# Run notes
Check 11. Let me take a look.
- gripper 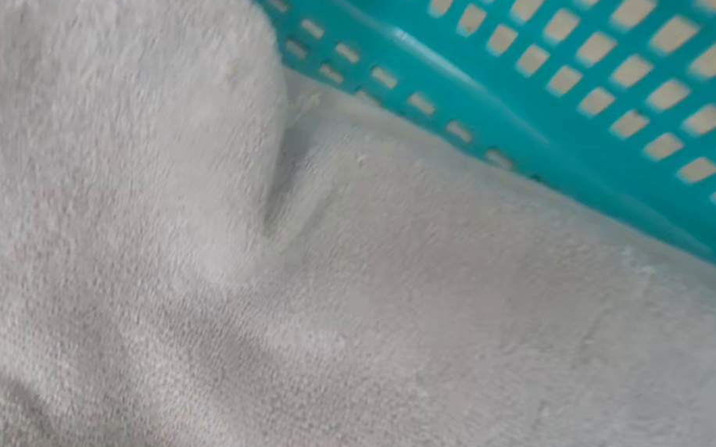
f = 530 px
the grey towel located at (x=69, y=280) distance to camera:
4.9 in
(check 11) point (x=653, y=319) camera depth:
6.6 in
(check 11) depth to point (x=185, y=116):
4.9 in
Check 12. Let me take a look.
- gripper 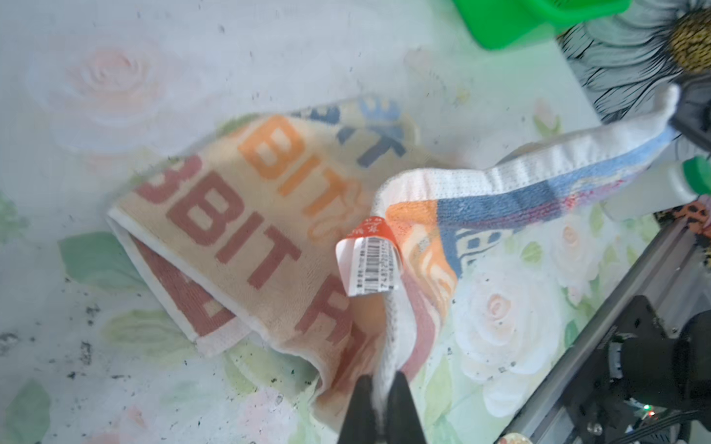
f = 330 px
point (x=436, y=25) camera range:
15.3 in
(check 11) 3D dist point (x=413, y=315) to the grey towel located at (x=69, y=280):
3.8 in
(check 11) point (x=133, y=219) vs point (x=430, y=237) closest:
point (x=133, y=219)
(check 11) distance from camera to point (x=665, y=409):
6.5 in
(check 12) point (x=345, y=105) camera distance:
11.6 in
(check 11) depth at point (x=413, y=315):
6.2 in
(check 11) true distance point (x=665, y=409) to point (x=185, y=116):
5.8 in
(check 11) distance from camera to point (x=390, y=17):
7.2 in
